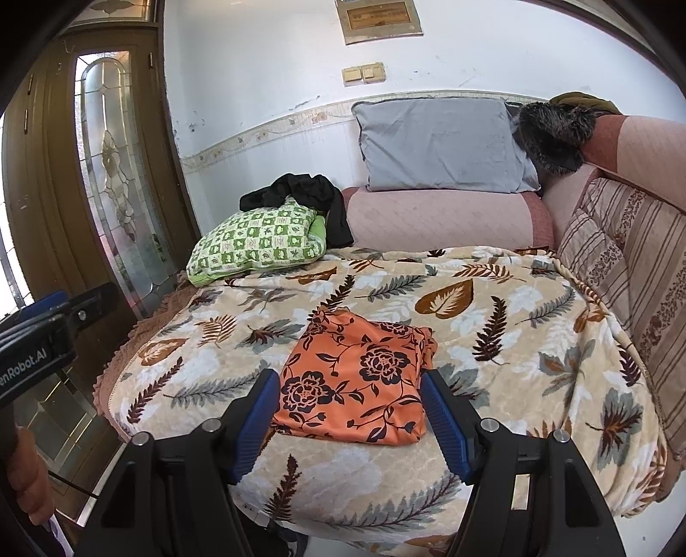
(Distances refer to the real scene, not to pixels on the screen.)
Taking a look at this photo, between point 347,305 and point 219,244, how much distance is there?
495 mm

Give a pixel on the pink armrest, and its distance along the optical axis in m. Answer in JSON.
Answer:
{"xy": [437, 218], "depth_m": 0.770}

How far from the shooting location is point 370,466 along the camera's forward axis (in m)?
0.30

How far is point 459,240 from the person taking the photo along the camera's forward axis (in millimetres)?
757

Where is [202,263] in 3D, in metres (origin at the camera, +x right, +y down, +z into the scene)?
(-0.497, -0.133, 0.795)

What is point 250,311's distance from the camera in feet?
2.24

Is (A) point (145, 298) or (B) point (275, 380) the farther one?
(A) point (145, 298)

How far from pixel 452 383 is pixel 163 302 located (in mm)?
937

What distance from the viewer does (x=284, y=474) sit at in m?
0.31

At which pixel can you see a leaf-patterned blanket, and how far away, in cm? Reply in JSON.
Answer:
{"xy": [493, 325], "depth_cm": 49.5}

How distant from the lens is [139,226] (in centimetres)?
93.6

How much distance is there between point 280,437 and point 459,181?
35.27 inches

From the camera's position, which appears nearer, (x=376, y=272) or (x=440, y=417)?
(x=440, y=417)

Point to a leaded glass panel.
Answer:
(111, 171)

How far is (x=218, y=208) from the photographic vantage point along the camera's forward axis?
50.58 inches

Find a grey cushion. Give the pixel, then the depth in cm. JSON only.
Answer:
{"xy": [441, 145], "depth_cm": 75.4}

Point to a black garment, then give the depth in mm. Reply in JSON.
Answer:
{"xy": [308, 199], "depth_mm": 879}

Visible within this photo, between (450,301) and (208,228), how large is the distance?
135.8cm

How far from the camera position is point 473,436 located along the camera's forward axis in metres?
0.07

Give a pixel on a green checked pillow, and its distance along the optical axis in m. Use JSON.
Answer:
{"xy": [257, 244], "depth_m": 0.785}

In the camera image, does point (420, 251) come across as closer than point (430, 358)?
No

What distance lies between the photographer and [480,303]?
56.3cm

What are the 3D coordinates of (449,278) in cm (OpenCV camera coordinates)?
(27.1, -6.4, 66.8)
